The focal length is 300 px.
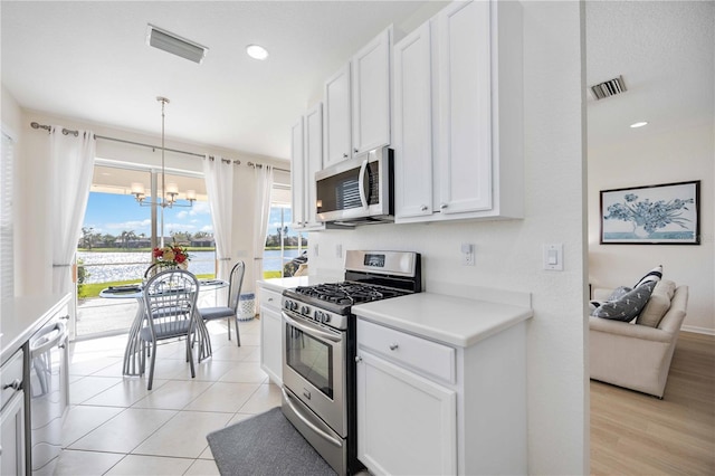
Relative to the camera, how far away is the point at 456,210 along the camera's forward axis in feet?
4.82

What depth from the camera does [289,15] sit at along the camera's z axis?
2043 millimetres

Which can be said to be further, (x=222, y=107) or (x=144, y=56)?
(x=222, y=107)

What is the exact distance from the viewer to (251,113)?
3551mm

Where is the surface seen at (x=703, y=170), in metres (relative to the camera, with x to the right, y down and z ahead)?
(4.43, -0.87, 3.85)

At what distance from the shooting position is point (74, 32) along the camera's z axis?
216cm

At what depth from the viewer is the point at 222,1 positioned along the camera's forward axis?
1.92 metres

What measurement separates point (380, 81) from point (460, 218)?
1.04 metres

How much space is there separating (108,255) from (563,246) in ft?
16.7

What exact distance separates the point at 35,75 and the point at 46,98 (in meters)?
0.56

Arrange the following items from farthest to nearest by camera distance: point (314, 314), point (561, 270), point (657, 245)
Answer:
1. point (657, 245)
2. point (314, 314)
3. point (561, 270)

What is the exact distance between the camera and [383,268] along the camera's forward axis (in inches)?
83.0

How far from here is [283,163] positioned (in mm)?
5531

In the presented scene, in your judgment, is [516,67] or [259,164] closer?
[516,67]

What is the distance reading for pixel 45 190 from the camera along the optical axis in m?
3.49

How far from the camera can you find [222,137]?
4.36m

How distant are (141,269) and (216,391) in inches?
106

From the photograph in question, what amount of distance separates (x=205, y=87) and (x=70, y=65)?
102 cm

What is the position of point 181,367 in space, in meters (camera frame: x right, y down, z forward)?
(-1.77, 1.30, 3.03)

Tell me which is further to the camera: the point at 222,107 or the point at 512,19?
the point at 222,107

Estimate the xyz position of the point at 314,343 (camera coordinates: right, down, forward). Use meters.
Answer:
(-0.25, 0.62, 1.78)

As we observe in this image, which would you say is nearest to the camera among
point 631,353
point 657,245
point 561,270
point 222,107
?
point 561,270

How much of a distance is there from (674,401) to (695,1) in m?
2.76
